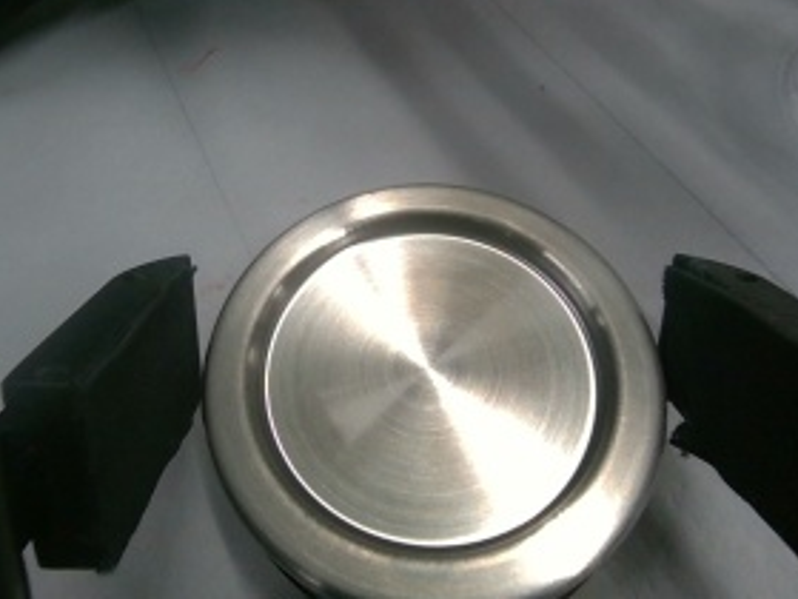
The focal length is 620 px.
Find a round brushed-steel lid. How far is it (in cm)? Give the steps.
Location: (434, 386)
Endpoints: (209, 387), (662, 395)
Apparent size = √((662 - 209)² + (395 - 387)²) = 453 px
Actual size ≈ 5.8 cm
Depth = focal length · actual size / apparent size = 620 · 5.8 / 453 = 7.9 cm
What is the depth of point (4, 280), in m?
0.132
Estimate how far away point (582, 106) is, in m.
0.151
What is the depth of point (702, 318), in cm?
8.1
